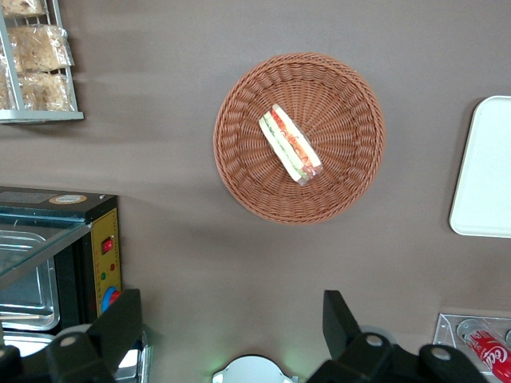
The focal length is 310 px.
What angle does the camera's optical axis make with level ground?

76°.

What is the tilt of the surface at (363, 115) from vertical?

30°.

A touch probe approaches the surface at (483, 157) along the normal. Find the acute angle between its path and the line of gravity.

0°.

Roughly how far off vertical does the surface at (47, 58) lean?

86°.

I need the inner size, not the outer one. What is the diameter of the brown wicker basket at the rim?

28 cm.

